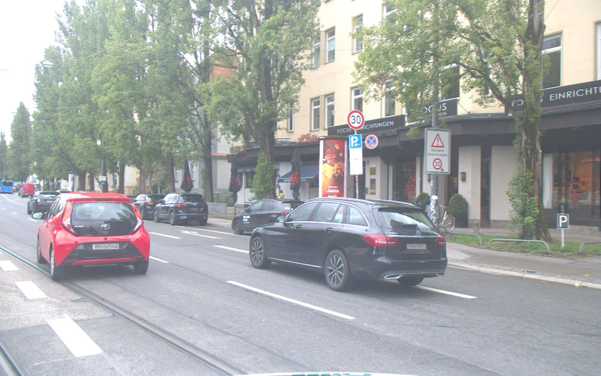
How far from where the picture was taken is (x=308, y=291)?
8092 millimetres

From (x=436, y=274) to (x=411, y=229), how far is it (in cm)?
73

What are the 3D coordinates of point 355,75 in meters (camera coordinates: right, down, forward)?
(1.60, -3.35, 16.24)

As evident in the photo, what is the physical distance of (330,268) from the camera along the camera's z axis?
28.0ft

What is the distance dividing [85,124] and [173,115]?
96.9 feet

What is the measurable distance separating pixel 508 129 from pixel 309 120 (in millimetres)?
17737

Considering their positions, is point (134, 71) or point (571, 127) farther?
point (134, 71)

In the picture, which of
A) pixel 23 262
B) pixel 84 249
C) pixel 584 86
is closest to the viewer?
pixel 84 249

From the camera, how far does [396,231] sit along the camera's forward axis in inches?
291

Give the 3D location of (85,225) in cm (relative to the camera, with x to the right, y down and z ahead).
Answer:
(-361, 63, 832)

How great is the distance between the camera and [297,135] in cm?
3717

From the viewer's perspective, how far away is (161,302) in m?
7.07

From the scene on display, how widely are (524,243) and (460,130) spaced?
7.85 metres

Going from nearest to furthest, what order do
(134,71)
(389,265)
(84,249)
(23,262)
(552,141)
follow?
(389,265) → (84,249) → (23,262) → (552,141) → (134,71)

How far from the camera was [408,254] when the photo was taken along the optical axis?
23.7 ft

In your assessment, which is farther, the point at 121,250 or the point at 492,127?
the point at 492,127

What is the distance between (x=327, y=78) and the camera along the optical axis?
34.9m

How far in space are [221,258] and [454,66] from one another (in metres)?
9.55

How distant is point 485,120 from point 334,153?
6.90 m

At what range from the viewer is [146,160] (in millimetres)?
42256

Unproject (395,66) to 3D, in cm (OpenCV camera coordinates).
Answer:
(259, -324, 1454)

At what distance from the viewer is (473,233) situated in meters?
19.2

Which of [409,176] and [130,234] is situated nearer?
[130,234]
